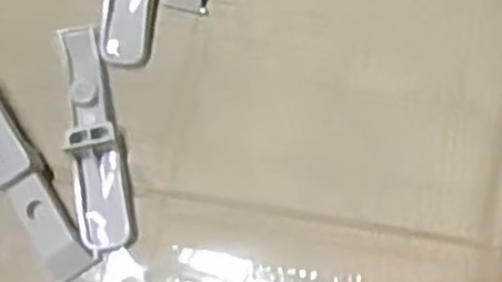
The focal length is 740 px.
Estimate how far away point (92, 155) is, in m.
0.320
